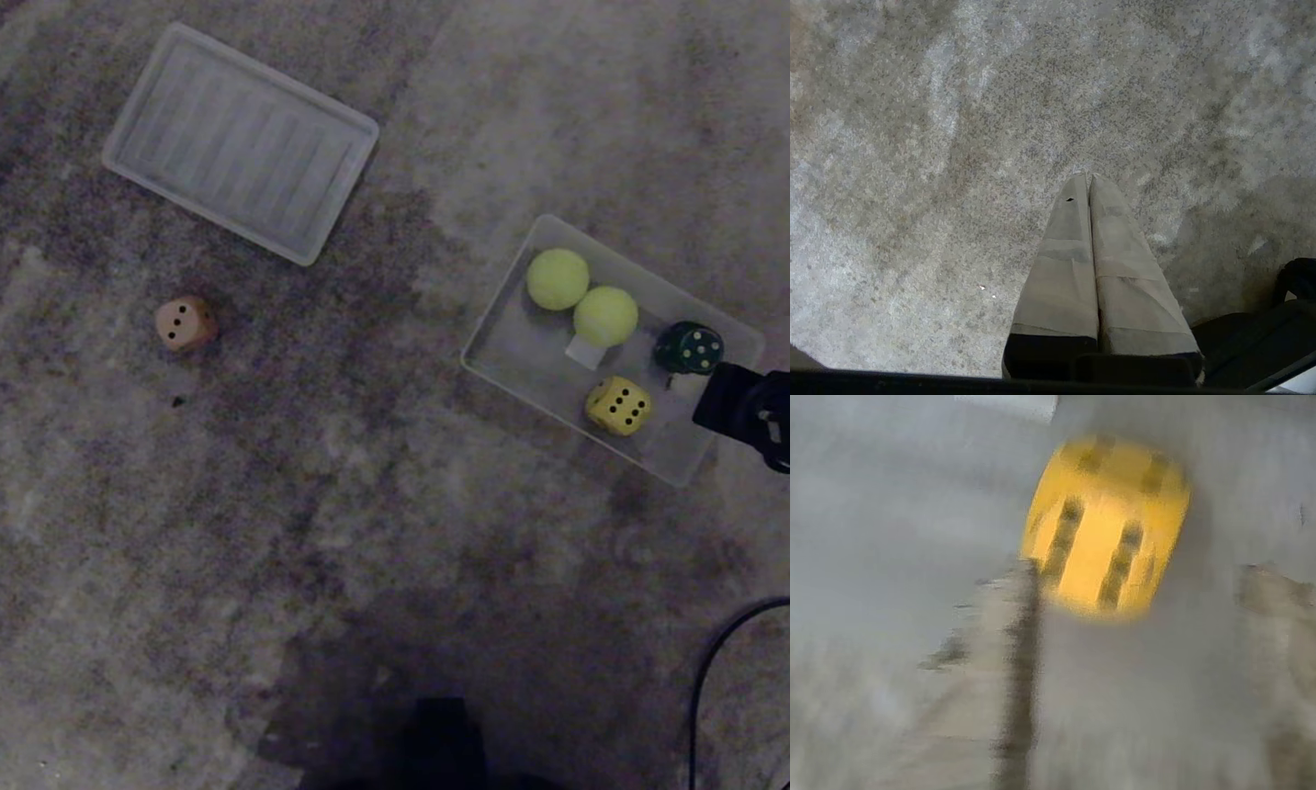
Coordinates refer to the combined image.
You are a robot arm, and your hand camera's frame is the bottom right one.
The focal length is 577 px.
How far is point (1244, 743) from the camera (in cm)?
29.6
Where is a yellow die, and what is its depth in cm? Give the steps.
Location: (1105, 523)
Endpoints: (1032, 502), (1173, 552)
Size in the image = √((1173 - 1032)² + (552 - 502)²) = 150 px
True size ≈ 5.3 cm
Distance = focal length · true size / size in the image = 577 · 5.3 / 150 = 20.4 cm
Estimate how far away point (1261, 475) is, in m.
0.228
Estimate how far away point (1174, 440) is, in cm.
22.9
